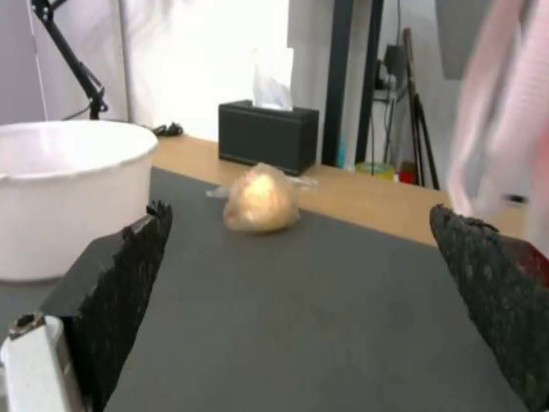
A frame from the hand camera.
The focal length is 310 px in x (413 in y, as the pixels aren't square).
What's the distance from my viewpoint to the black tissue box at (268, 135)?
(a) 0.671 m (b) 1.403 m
(a) 0.671 m
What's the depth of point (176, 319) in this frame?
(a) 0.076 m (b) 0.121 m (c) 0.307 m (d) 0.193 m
(c) 0.307 m
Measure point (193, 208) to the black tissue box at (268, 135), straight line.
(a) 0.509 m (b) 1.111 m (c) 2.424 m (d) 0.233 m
(d) 0.233 m
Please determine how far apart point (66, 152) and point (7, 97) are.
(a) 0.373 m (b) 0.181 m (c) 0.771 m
(c) 0.771 m
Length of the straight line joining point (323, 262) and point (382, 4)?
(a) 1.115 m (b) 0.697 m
(a) 1.115 m
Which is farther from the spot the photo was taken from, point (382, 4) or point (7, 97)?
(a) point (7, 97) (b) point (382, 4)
(b) point (382, 4)
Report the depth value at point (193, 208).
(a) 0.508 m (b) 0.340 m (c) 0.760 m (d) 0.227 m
(a) 0.508 m
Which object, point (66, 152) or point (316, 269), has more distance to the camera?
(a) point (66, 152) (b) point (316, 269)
(a) point (66, 152)
